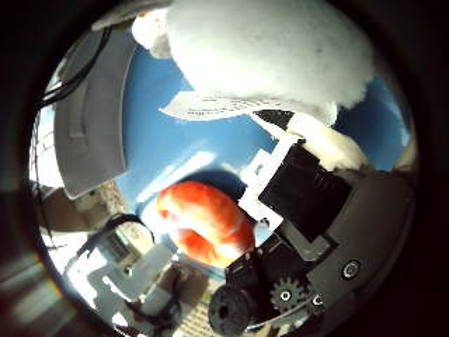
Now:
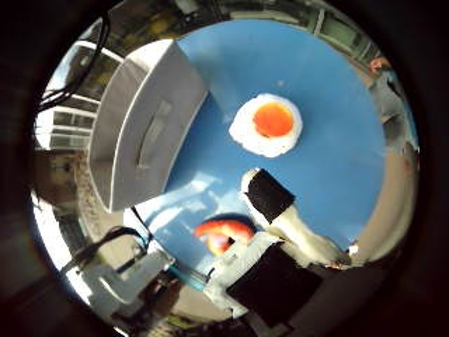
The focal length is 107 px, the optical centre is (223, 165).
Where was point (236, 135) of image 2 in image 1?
[142, 33]
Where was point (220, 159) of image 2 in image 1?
[152, 82]
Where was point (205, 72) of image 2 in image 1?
out of view
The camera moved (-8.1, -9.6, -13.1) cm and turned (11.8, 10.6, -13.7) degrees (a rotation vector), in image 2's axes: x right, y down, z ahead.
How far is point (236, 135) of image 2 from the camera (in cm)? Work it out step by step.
In image 1: (142, 33)
Lens distortion: too large to triangulate
Estimated depth ~ 18.1 cm
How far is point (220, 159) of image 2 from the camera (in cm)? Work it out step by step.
In image 1: (152, 82)
Lens distortion: too large to triangulate
Estimated depth ~ 23.7 cm
